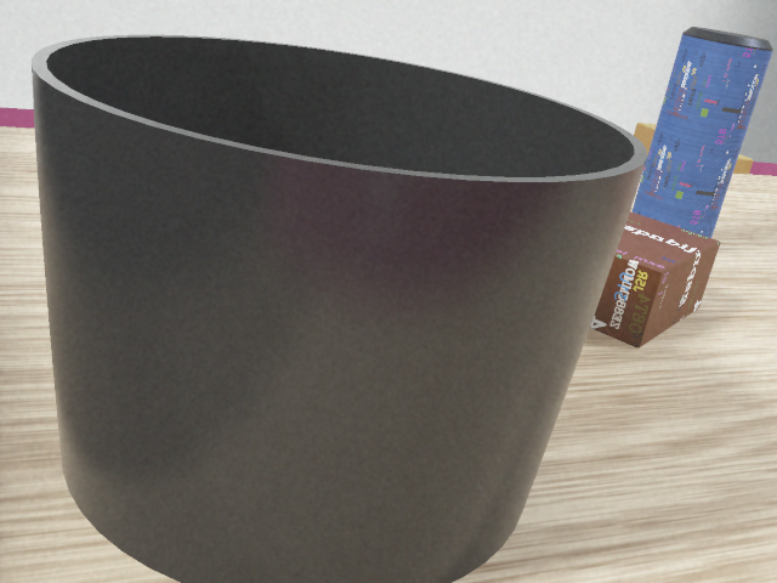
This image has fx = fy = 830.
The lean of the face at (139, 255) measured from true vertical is 3°.
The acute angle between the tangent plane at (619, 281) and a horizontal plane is 90°.
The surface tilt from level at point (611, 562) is 0°.
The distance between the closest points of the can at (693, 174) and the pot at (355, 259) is 25.4 cm.
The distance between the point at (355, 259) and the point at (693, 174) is 40.2 cm.
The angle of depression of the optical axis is 23°.
